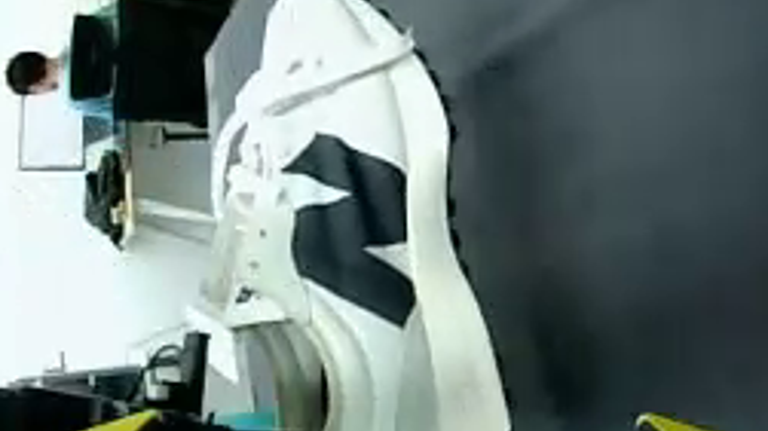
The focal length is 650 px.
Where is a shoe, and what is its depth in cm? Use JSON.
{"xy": [341, 291], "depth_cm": 28.9}
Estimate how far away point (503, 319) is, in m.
0.479
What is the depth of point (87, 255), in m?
2.980
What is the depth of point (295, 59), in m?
0.335
